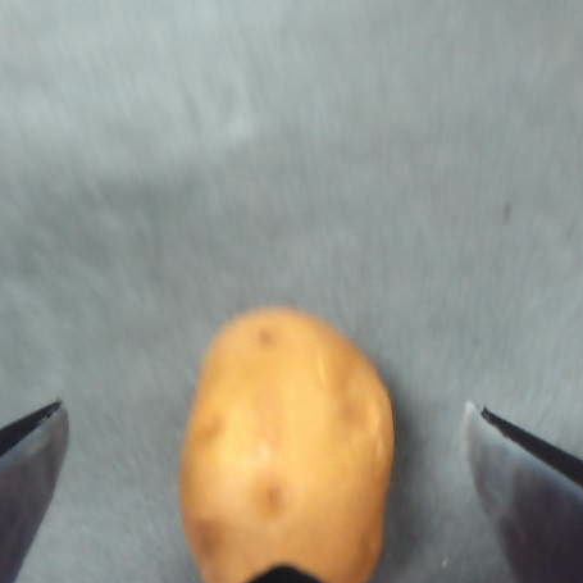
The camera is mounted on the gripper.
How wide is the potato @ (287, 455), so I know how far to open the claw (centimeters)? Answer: 6.1cm.
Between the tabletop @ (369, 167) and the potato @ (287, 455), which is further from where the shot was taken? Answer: The tabletop.
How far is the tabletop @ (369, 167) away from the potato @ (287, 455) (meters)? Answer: 0.154m.
